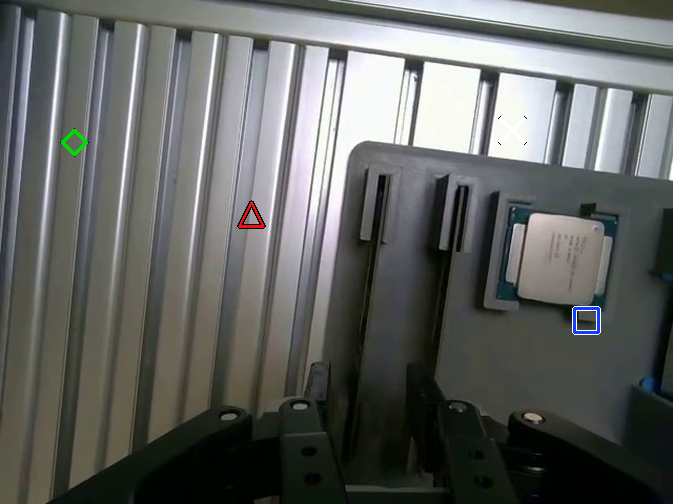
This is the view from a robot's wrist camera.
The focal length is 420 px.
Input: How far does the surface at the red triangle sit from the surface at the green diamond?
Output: about 10.1 centimetres
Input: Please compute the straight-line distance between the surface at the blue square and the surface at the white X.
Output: about 10.6 centimetres
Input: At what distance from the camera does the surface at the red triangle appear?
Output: about 21.7 centimetres
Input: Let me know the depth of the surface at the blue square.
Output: about 21.2 centimetres
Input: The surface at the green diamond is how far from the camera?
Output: about 21.6 centimetres
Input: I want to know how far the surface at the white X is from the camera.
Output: about 21.5 centimetres
